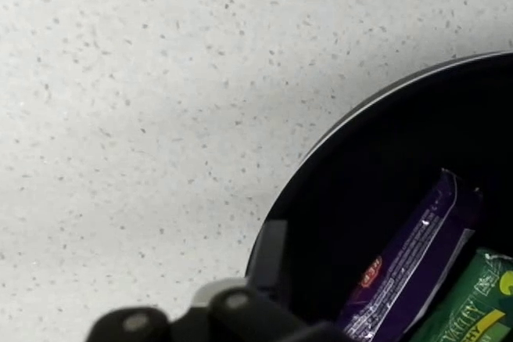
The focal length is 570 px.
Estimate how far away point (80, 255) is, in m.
0.335
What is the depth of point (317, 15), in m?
0.288
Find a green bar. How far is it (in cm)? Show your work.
Pixel: (480, 309)
Edge pixels: (446, 296), (502, 339)
Apparent span = √((502 − 446)² + (339 − 296)²) = 71 px
Physical span ≈ 4.1 cm
Distance from the camera = focal length × physical span ÷ apparent span = 570 × 4.1 ÷ 71 = 32.9 cm
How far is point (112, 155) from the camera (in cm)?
31.2
